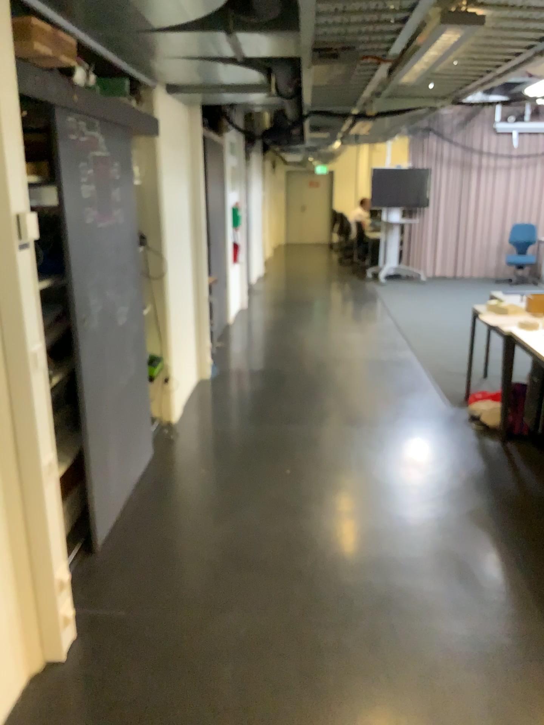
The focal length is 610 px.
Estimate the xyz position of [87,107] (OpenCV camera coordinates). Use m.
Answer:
(-0.75, -1.01, 2.49)

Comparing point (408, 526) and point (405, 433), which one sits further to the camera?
point (405, 433)

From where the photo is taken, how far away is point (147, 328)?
4.02 meters

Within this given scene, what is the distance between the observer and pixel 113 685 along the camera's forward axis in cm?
203

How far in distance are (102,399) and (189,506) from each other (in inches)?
29.5

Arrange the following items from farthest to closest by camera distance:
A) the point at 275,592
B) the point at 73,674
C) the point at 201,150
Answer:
the point at 201,150
the point at 275,592
the point at 73,674

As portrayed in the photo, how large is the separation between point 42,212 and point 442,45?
65.5 inches

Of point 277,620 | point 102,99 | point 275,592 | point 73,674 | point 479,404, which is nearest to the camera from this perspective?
point 73,674

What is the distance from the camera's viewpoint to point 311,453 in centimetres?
380

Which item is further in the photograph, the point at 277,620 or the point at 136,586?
the point at 136,586

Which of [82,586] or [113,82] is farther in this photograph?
[113,82]

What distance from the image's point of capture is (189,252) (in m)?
4.46

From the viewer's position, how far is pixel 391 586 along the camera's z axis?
252 centimetres

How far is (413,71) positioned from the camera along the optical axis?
2.66 meters

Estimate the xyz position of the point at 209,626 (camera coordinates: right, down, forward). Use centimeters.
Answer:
(-23, 103, 230)

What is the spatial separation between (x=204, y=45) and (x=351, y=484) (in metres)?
2.30

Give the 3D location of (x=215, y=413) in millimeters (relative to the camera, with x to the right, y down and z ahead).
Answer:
(-408, 433, 4469)

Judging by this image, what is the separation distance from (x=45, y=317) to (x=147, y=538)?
1.14 metres

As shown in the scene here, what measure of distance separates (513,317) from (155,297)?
2.31 metres

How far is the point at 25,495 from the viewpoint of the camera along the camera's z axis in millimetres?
1965

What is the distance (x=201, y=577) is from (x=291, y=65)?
95.6 inches

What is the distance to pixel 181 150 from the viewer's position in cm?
414

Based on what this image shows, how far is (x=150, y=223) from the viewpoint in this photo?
3902mm
